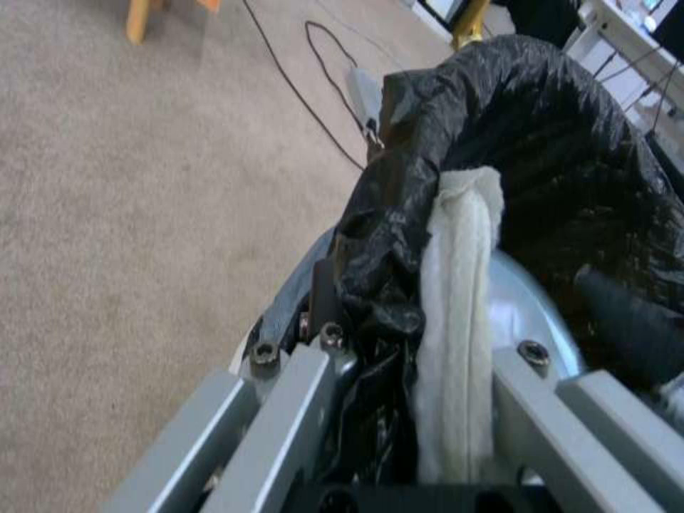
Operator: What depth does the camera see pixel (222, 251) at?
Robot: About 643 millimeters
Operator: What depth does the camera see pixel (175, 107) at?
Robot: About 750 millimeters
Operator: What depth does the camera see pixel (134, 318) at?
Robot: About 498 millimeters
